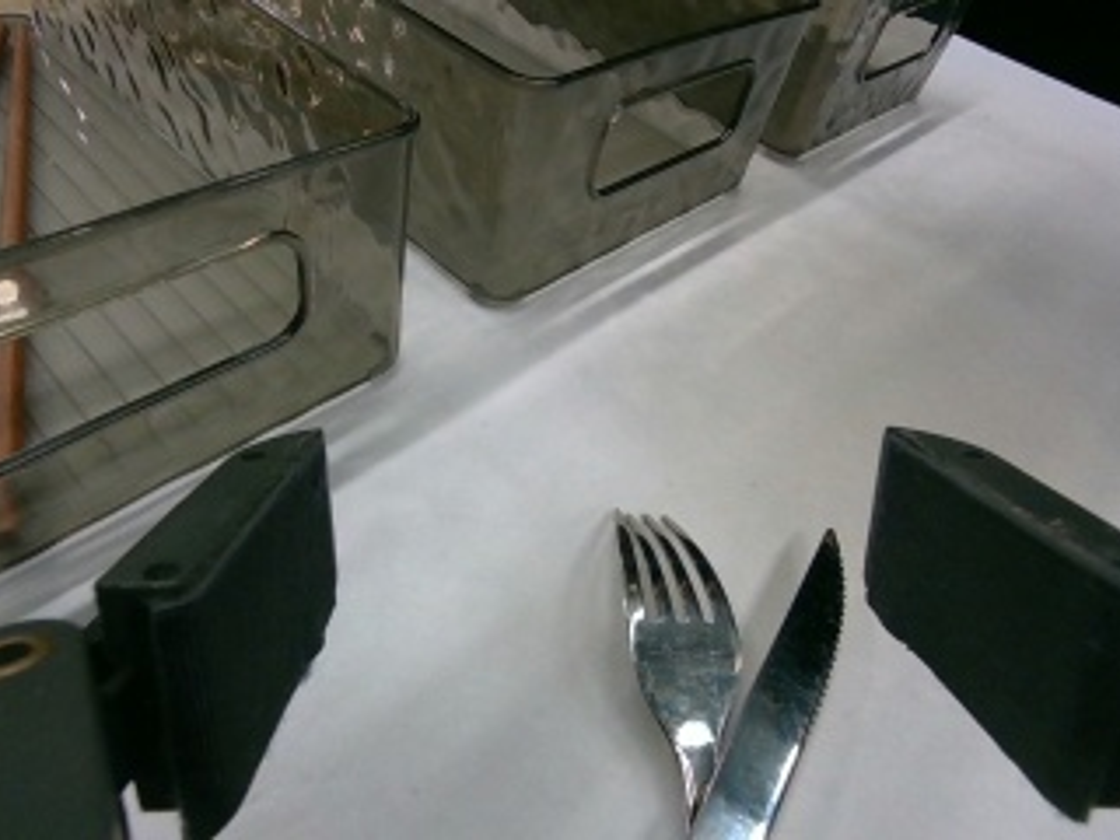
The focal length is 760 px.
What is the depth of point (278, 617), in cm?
8.0
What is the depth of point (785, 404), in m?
0.24
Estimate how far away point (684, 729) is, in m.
0.15
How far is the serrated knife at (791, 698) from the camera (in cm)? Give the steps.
Real size ~ 1.5 cm
Opposite edges: (752, 682), (817, 709)
Apparent size = sqrt((817 - 752)**2 + (709 - 682)**2) = 70 px
Distance from the camera = focal length * real size / apparent size = 760 * 1.5 / 70 = 16.3 cm
